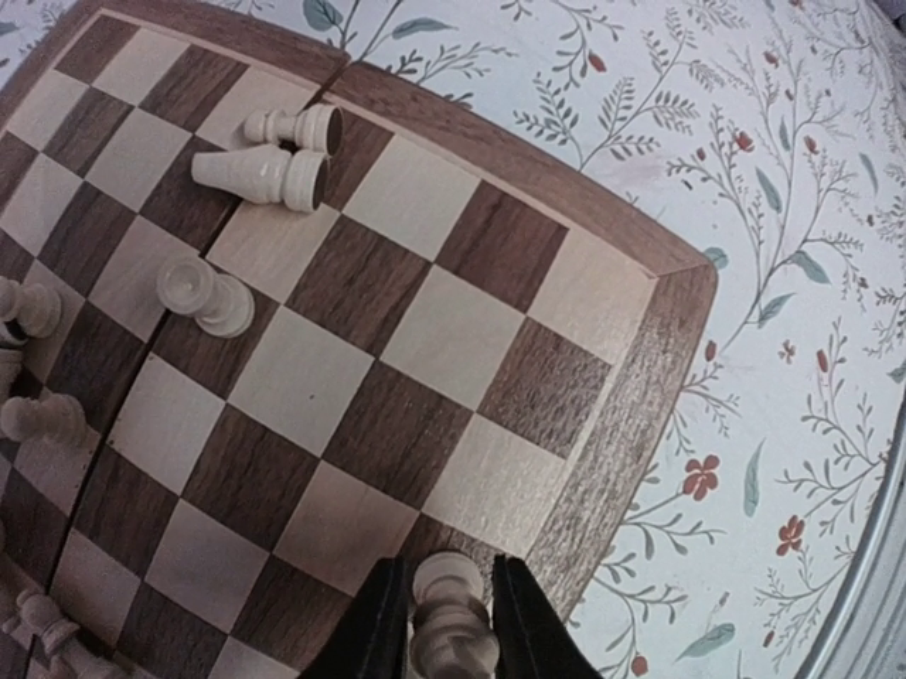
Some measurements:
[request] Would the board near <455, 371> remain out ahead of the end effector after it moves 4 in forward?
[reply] nope
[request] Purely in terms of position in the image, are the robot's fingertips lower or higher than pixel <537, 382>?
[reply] lower
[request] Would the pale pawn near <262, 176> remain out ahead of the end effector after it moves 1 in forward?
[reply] yep
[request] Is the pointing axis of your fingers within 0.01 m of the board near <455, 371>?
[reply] nope
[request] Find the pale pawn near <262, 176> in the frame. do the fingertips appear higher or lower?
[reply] lower
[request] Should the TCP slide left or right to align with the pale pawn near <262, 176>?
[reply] left
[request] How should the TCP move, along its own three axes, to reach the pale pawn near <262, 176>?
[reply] 2.0 in to the left / 2.9 in up / 2.4 in forward
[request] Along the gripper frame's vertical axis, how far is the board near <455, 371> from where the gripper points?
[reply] 0.9 in up
